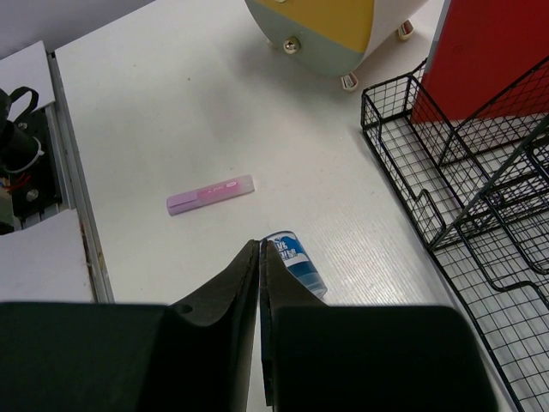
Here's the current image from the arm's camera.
Q: Which sits closer to the camera, pixel 364,276 or pixel 179,39, in this frame?
A: Pixel 364,276
Q: Range to pixel 389,97? Roughly is fine.
A: 46 cm
Q: Depth estimate for pixel 177,15, please. Roughly is fine.
A: 63 cm
Q: Which is at less depth: pixel 50,62 or pixel 461,168?
A: Pixel 461,168
Q: Checking: how far is pixel 60,28 from my camera right now? Roughly is fine.
A: 67 cm
Q: So how far is pixel 461,168 from pixel 177,15? Roughly is fine.
A: 57 cm
Q: How far would I have to move to get from pixel 50,62 to pixel 179,39 in a straight line? Roughly is fine.
A: 27 cm
